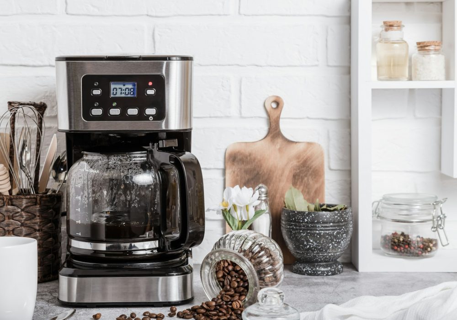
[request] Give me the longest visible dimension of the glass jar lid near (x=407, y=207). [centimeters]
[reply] 10.2cm.
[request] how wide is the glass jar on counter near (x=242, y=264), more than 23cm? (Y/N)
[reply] N.
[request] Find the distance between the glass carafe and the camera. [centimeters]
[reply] 110.6cm.
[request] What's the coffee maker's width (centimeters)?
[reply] 18.7cm.
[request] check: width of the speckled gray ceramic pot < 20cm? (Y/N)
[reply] Y.
